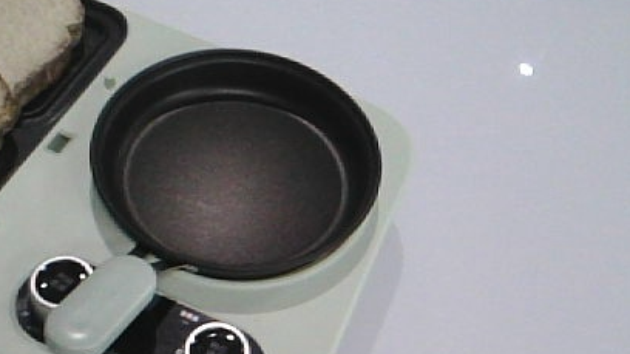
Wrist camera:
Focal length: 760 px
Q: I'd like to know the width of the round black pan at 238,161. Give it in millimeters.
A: About 163 millimeters across.
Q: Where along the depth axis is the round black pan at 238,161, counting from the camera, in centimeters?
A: Somewhere near 45.3 centimeters.
